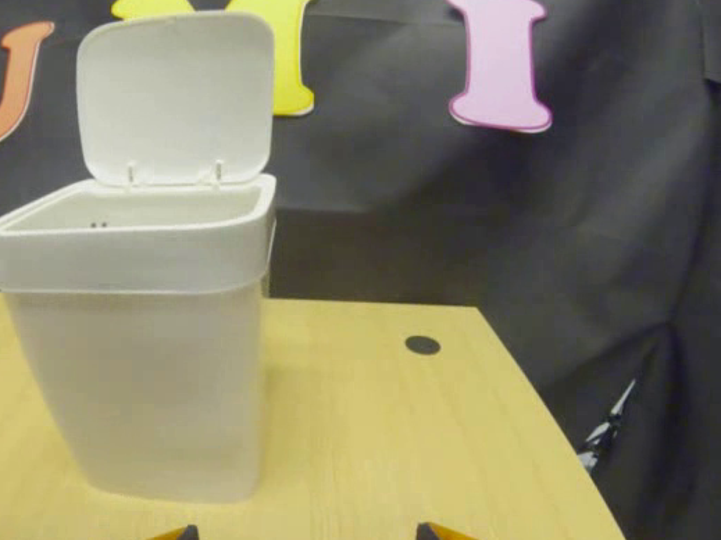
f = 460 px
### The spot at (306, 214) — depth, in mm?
Around 718 mm.

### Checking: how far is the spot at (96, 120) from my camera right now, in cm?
Around 36.9 cm.

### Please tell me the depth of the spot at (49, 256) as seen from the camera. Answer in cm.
Around 23.3 cm.

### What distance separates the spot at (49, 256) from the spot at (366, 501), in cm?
Around 34.4 cm.

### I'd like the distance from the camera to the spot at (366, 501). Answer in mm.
Around 360 mm.

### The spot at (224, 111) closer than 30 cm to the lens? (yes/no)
No.

